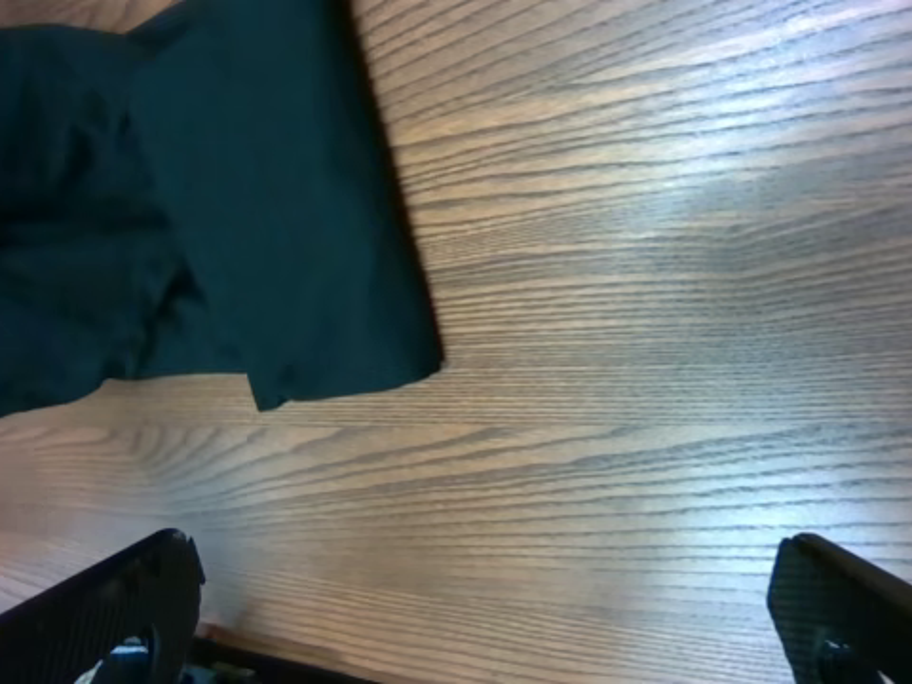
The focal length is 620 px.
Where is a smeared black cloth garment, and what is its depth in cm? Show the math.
Location: (145, 215)
Opposite edges: (120, 37), (171, 374)
Size in pixels = sqrt((171 - 120)^2 + (374 - 37)^2) = 341 px
Actual size: about 21.5 cm
Depth = focal length * actual size / size in pixels = 620 * 21.5 / 341 = 39.1 cm
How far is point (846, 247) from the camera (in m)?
0.242
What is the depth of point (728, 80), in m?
0.243
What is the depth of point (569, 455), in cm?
32.5
